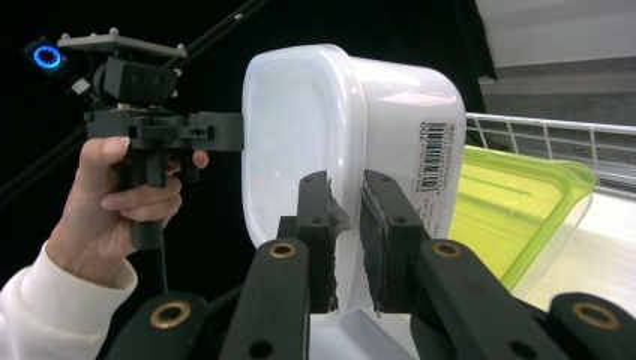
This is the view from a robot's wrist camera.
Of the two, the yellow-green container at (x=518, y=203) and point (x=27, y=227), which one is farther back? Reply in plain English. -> Between the yellow-green container at (x=518, y=203) and point (x=27, y=227), the one lying at greater depth is point (x=27, y=227).
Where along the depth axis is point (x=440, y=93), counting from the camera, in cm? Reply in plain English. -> From the viewpoint of this photo, point (x=440, y=93) is 14.6 cm away.
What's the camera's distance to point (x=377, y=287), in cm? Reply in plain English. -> Point (x=377, y=287) has a depth from the camera of 8.1 cm.
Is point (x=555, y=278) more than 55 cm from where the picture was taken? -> No
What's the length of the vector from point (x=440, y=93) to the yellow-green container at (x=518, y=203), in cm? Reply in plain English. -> distance from point (x=440, y=93) to the yellow-green container at (x=518, y=203) is roughly 9.9 cm
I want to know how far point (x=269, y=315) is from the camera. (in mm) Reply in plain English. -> Point (x=269, y=315) sits 52 mm from the camera.
